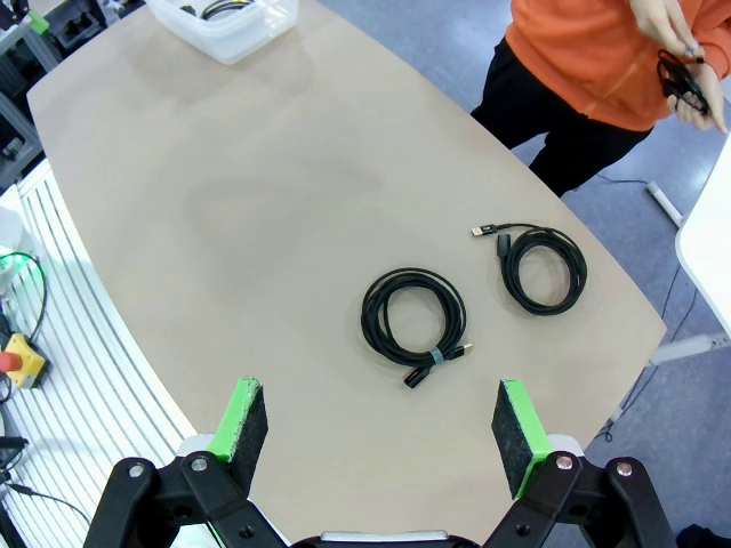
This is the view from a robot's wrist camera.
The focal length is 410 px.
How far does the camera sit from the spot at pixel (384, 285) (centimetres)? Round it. Maybe 51 cm.
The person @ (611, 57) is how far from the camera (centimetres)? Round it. 51 cm, roughly.
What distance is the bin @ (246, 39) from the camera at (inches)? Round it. It's roughly 23 in from the lens.
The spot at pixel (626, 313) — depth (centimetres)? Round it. It's 53 cm away.
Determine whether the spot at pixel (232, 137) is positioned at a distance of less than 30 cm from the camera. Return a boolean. false
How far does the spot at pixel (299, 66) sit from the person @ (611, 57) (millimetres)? That's roughly 523 mm.
